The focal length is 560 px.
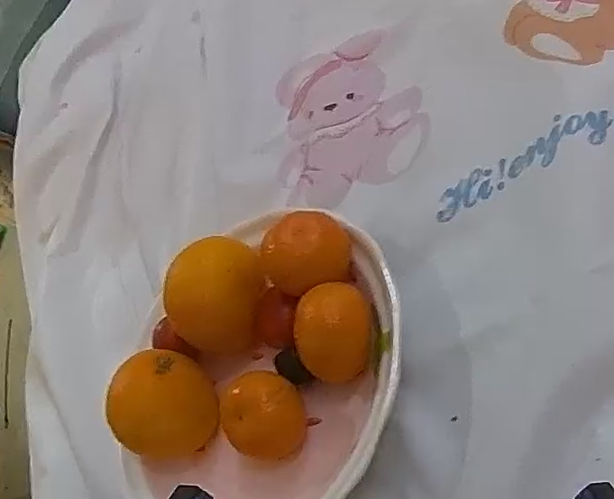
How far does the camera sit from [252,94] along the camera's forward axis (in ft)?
1.380

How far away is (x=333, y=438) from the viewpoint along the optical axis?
0.822 ft

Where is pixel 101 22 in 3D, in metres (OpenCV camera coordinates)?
(-0.257, -0.284, 0.613)

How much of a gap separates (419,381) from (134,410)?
14.6 centimetres

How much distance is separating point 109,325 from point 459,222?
261 millimetres

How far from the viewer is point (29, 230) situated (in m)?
0.524

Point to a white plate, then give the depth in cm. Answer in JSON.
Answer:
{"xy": [360, 456], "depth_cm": 21.3}

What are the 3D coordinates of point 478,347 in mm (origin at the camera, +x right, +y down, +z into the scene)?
(71, 40, 222)

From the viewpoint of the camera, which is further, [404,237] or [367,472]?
[404,237]

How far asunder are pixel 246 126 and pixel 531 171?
0.225 meters

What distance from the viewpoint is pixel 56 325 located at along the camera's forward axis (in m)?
0.405

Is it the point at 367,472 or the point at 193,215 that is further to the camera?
the point at 193,215

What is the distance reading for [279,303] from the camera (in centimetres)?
28.5

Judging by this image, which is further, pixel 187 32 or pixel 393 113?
pixel 187 32

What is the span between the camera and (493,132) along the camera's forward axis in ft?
0.868

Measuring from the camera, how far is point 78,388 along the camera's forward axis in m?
0.363

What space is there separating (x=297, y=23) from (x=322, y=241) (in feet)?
0.825

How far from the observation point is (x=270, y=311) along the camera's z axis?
28.7cm
